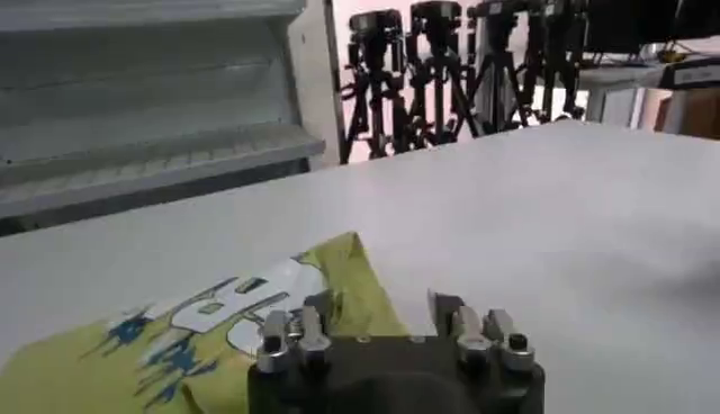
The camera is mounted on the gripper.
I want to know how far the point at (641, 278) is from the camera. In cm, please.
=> Close to 28.6 cm.
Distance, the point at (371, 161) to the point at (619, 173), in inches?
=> It's about 13.9 in.
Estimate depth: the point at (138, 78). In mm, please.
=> Close to 1115 mm.
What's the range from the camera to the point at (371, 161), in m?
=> Depth: 0.625 m.
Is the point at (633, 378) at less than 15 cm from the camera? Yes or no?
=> no
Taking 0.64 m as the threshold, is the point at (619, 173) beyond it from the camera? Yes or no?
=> no
